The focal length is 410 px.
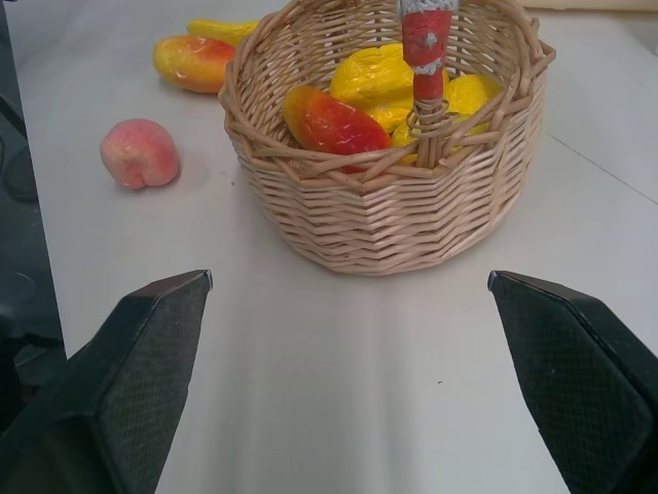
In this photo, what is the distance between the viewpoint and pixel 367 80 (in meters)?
0.307

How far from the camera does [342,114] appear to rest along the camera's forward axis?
0.945 ft

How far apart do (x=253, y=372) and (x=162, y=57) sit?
317mm

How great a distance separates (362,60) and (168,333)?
0.951ft

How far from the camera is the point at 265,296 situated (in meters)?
0.268

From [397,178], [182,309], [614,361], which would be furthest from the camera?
[397,178]

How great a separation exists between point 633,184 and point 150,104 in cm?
42.5

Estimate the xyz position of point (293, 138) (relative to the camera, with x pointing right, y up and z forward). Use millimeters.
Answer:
(-24, 83, 320)

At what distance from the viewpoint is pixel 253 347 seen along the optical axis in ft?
0.818

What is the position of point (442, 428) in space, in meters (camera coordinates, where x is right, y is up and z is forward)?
(0.061, -0.095, 0.208)

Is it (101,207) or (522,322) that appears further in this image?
(101,207)

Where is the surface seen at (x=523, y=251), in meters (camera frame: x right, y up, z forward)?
(0.126, -0.005, 0.257)

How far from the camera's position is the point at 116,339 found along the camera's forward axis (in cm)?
6.3

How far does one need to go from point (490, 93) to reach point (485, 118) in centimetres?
9.7

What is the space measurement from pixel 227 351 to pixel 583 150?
29.2cm

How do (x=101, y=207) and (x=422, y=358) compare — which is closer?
(x=422, y=358)

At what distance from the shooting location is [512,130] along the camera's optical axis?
7.70 inches

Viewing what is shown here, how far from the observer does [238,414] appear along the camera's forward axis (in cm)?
22.7

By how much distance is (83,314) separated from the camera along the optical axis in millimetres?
280

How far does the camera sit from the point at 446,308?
245 mm

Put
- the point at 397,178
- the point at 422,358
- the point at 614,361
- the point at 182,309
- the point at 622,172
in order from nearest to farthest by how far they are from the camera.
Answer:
the point at 614,361, the point at 182,309, the point at 397,178, the point at 422,358, the point at 622,172

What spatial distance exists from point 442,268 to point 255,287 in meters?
0.123

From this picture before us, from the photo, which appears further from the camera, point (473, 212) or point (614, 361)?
point (473, 212)
